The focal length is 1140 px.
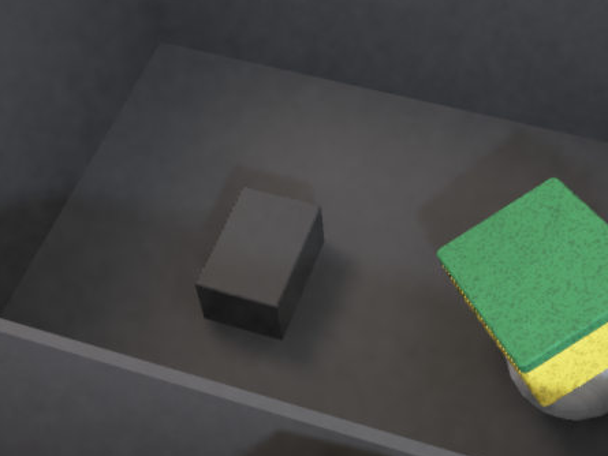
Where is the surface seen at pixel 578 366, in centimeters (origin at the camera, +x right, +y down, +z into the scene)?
(11.6, 5.8, 47.7)

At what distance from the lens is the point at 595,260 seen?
0.497m

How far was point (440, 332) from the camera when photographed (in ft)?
1.972

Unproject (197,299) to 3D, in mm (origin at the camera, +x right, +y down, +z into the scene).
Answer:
(-58, 39, 623)

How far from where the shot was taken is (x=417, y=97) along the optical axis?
0.694 m

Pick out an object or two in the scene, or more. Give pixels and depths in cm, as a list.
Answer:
- box (261,262): 59.2 cm
- sponge (558,290): 49.5 cm

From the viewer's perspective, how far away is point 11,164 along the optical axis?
59.7cm

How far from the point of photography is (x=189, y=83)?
71.5 cm

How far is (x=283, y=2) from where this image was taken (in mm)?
667

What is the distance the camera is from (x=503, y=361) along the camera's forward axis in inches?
23.18

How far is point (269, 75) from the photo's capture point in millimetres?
715

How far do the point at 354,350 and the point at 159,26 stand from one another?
0.852ft
